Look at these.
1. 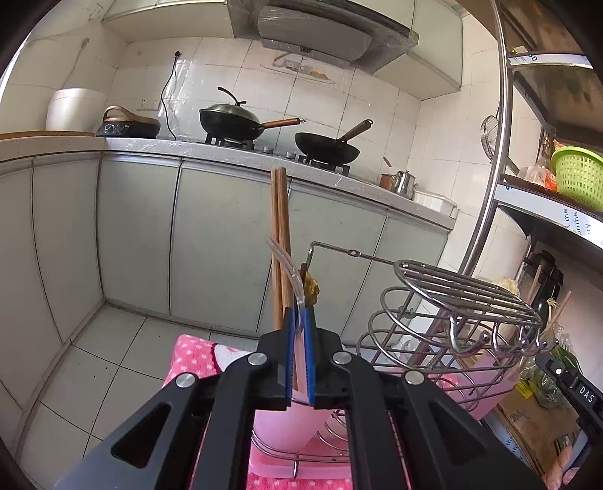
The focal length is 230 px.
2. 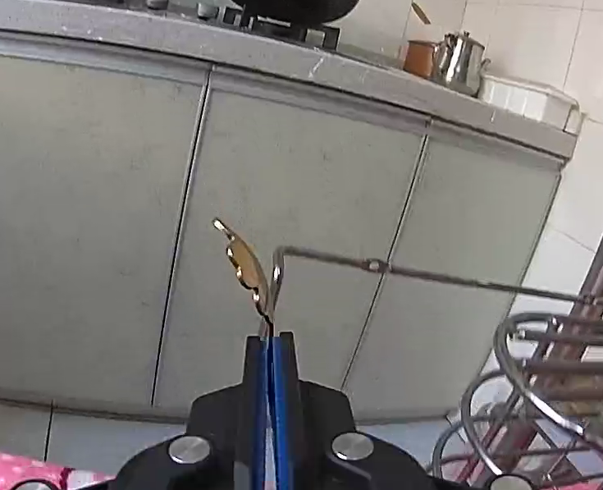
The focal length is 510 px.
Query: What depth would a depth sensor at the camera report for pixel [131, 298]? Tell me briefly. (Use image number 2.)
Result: The depth is 844 mm.
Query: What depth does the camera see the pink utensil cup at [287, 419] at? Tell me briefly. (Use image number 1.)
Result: Roughly 128 mm.
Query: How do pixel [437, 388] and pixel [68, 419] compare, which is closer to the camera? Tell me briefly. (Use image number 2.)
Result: Pixel [68, 419] is closest.
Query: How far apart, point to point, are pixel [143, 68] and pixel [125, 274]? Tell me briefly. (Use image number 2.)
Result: Somewhere around 344 mm.
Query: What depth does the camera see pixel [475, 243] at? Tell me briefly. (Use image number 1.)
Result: Close to 422 mm.
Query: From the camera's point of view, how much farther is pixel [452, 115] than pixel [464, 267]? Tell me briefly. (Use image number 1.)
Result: Just about 473 mm.
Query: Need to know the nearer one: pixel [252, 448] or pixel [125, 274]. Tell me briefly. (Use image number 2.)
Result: That would be pixel [252, 448].
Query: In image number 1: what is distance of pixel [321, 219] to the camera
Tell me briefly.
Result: About 836 mm.
